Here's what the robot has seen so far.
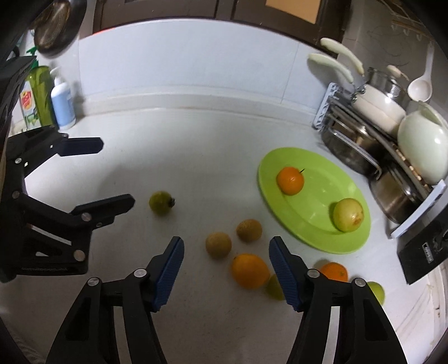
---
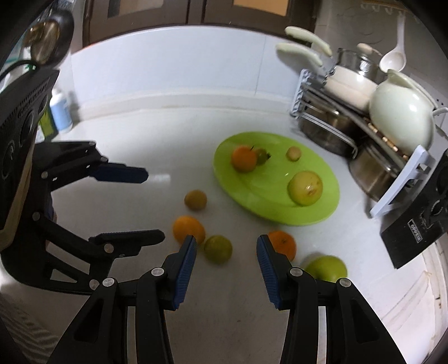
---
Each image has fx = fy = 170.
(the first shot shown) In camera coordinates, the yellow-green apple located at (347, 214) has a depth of 190mm.
